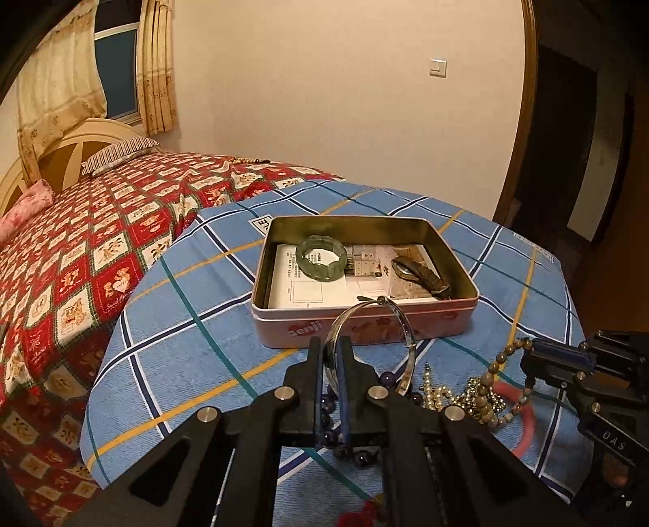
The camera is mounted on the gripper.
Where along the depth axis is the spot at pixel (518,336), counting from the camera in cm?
20.9 centimetres.

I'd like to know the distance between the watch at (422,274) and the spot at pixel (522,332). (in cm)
14.0 centimetres.

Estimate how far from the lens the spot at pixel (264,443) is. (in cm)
5.6 centimetres.

